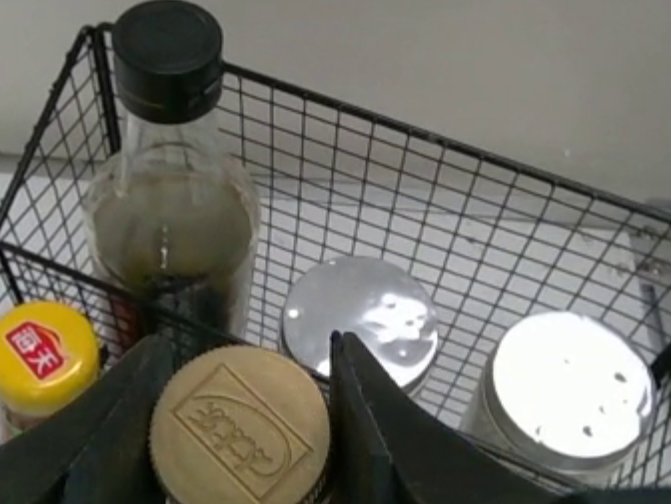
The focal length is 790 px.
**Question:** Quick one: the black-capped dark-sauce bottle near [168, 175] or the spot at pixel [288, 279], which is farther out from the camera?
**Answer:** The spot at pixel [288, 279].

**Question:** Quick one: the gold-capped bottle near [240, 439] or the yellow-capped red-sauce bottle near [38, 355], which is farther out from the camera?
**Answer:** The yellow-capped red-sauce bottle.

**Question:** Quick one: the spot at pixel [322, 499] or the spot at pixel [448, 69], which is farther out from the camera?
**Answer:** The spot at pixel [448, 69].

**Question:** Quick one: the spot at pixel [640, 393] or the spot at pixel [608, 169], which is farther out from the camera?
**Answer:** The spot at pixel [608, 169].

